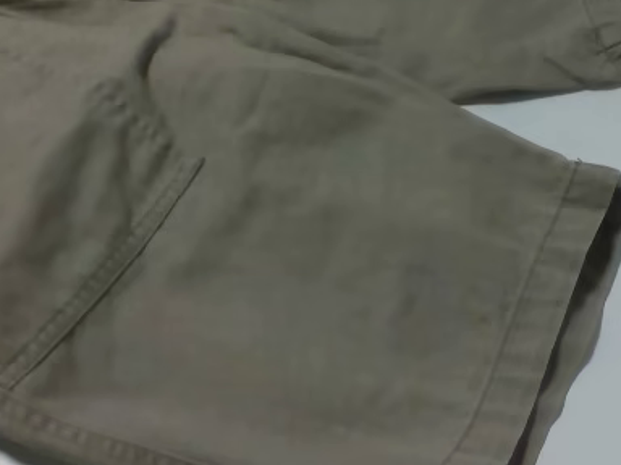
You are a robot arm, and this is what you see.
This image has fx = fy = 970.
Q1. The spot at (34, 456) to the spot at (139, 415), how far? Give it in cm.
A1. 4.3

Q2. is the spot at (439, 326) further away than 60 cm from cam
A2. no

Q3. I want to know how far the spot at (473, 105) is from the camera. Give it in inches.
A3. 20.3

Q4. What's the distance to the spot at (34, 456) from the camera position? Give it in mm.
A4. 394

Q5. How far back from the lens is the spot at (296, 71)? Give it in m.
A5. 0.499

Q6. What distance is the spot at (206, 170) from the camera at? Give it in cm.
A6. 47.1

